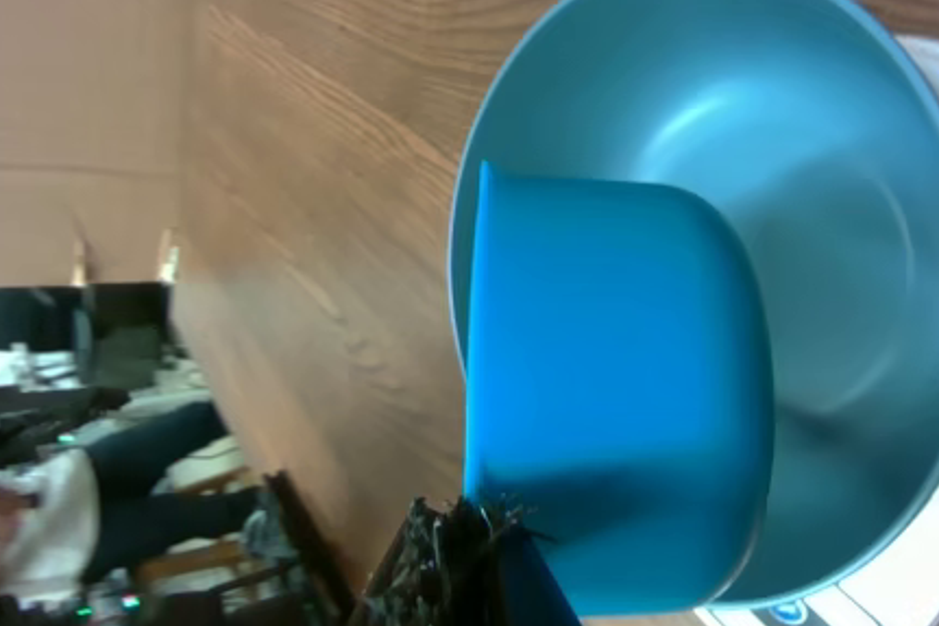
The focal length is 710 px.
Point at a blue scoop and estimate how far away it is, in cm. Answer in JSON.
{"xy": [622, 382], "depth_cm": 10.4}
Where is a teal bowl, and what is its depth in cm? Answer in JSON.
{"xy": [709, 77], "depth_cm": 22.4}
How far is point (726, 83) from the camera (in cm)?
22.4
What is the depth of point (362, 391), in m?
0.531
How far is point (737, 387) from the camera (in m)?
0.106
